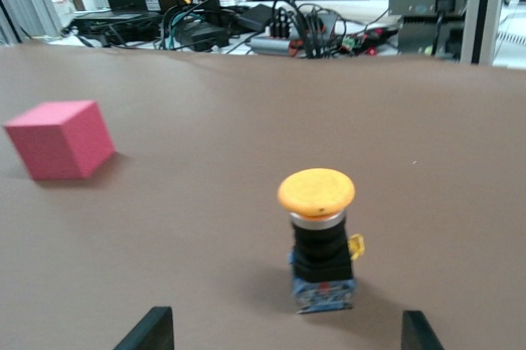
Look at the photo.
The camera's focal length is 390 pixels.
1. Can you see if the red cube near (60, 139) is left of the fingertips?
yes
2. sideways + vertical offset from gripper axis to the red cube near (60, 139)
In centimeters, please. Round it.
22 left, then 9 up
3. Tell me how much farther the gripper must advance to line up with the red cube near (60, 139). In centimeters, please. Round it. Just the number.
20
